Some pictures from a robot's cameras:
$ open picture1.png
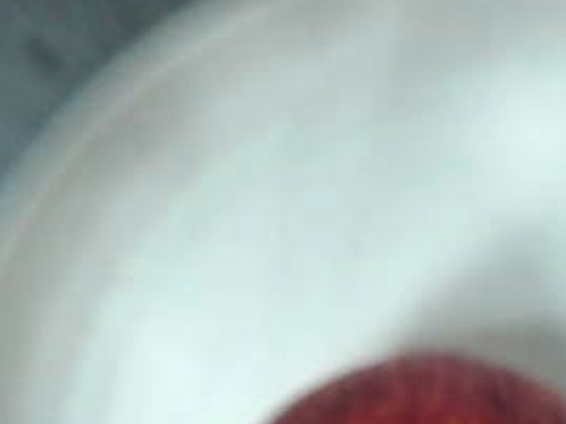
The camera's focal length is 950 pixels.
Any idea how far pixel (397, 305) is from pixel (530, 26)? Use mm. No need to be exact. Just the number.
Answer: 57
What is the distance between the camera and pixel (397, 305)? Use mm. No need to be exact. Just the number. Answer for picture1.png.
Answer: 181
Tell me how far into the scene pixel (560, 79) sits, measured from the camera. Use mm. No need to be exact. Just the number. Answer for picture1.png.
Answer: 165
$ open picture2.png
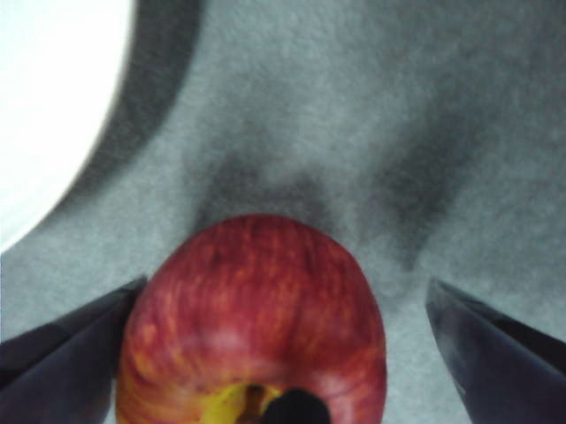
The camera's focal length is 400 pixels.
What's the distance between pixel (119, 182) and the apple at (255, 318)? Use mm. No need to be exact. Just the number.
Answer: 93
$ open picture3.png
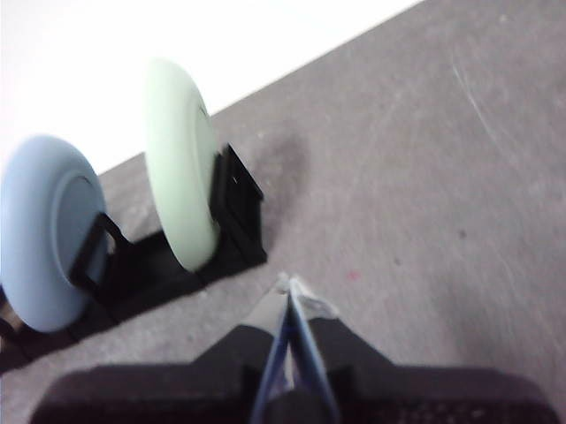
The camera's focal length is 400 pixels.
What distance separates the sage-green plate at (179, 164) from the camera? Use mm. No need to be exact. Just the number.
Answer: 311
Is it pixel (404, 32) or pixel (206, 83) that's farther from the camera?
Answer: pixel (206, 83)
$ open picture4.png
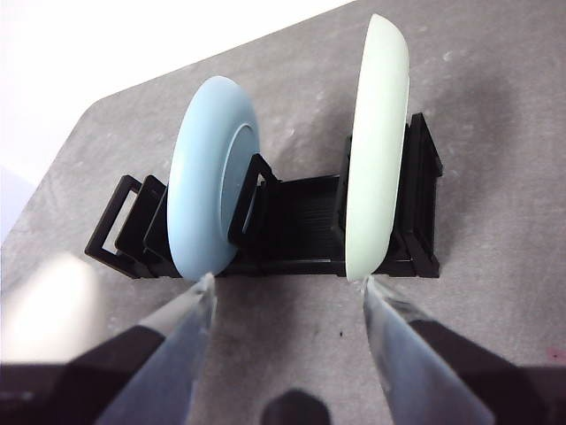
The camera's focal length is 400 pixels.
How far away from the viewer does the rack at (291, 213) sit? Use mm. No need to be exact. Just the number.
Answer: 458
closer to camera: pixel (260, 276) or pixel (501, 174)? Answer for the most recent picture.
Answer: pixel (501, 174)
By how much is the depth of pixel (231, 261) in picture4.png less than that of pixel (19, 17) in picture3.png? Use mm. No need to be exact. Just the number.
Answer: 249
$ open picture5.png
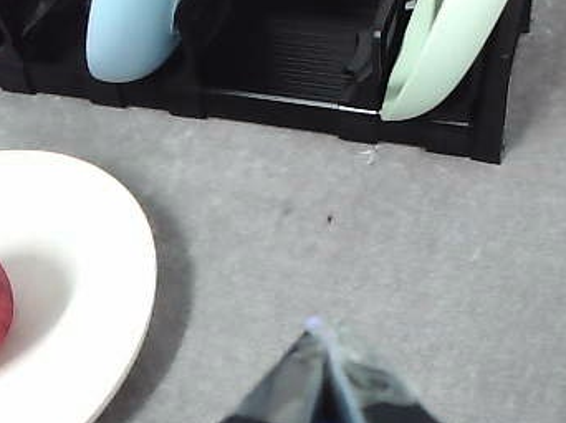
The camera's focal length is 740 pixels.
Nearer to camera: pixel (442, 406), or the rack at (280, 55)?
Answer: pixel (442, 406)
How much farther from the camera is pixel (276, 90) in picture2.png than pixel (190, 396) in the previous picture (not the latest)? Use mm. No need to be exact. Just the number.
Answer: 29
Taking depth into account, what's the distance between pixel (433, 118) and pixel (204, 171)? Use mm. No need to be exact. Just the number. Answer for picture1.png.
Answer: 43
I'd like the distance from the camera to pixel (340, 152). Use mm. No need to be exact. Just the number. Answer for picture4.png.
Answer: 482
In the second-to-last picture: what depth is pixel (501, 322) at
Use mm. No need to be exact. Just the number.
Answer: 300
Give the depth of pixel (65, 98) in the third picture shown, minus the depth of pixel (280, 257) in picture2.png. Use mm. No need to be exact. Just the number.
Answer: 663
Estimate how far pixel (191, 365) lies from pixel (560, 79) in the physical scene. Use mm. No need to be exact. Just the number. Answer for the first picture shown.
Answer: 88
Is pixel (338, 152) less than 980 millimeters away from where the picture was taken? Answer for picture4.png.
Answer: Yep.
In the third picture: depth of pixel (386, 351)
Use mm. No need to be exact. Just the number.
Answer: 270
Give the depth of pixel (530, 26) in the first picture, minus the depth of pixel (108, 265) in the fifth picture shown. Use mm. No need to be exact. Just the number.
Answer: -229
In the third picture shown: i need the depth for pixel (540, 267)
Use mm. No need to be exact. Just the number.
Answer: 260
